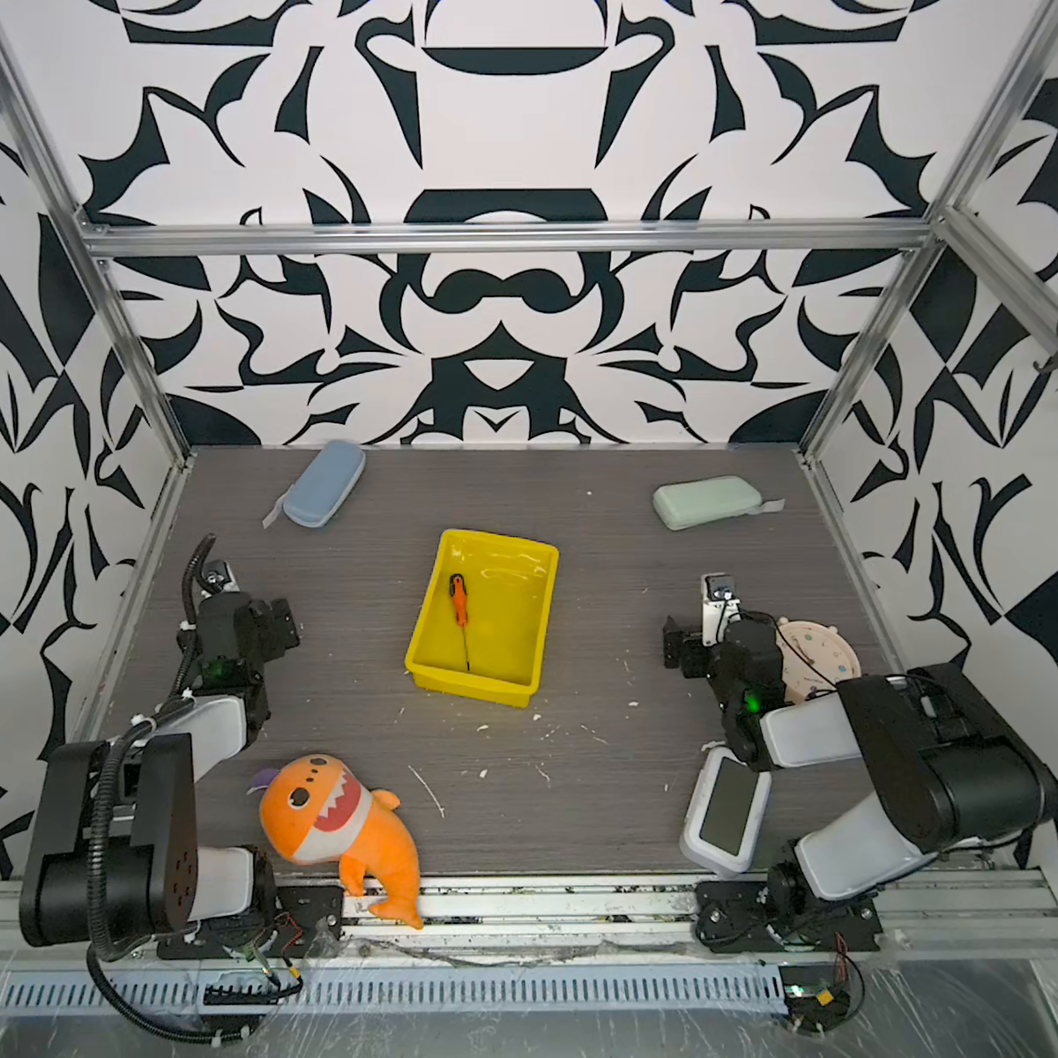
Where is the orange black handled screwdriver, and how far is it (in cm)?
(458, 584), 102.1 cm
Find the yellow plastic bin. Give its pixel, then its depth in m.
(510, 584), 1.047 m
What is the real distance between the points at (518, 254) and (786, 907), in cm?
88.2
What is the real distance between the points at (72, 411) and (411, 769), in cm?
69.9
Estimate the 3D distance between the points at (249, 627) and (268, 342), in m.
0.565
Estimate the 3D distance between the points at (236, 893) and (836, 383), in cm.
116.8
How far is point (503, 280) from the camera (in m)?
1.032
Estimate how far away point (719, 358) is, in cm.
114.2
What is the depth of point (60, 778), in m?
0.458
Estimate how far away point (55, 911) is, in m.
0.421
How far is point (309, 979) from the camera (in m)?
0.721
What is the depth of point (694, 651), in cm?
87.3
